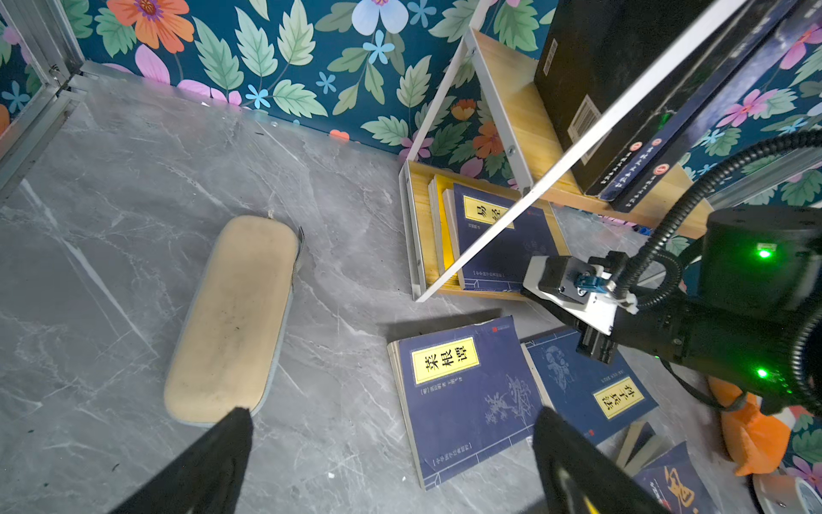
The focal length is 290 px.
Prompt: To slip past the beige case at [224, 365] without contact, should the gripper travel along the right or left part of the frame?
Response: right

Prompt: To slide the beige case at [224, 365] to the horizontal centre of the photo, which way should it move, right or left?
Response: right

